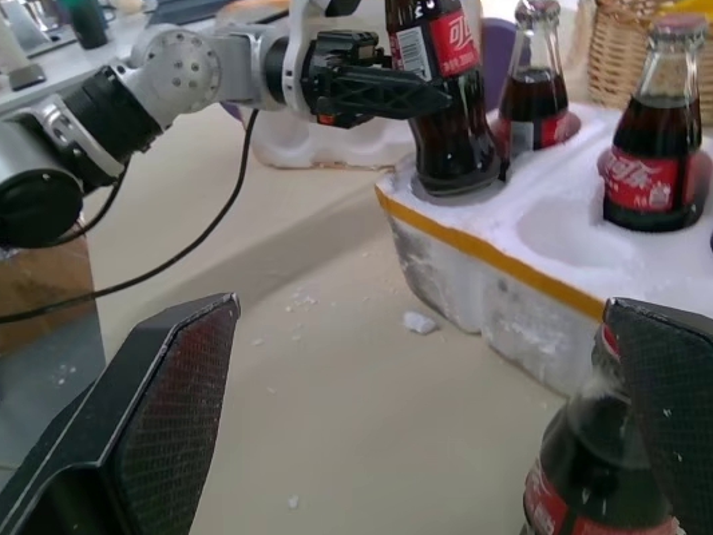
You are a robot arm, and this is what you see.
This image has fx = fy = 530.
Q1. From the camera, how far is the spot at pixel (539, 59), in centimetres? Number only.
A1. 34.6

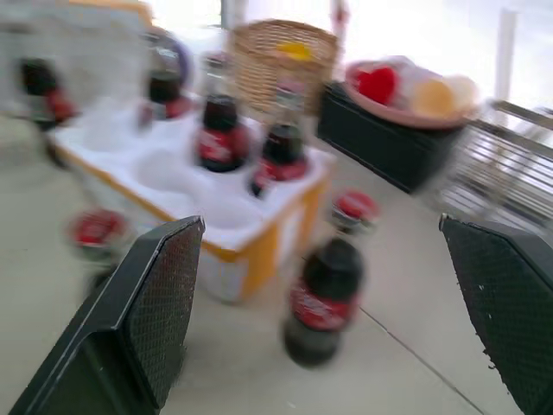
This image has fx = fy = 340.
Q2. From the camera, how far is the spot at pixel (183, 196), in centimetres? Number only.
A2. 30.3

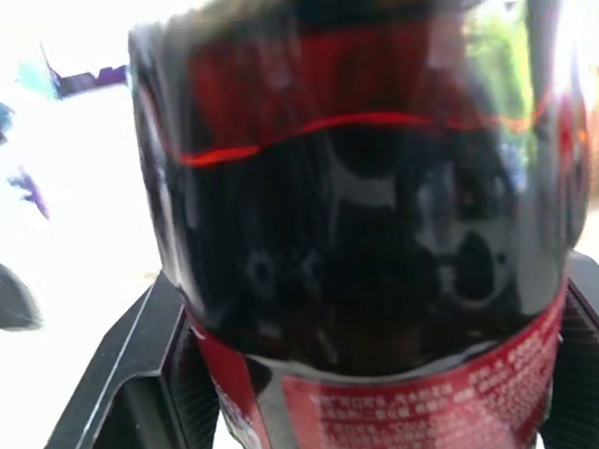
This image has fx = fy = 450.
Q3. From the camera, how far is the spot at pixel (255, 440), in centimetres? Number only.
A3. 6.1

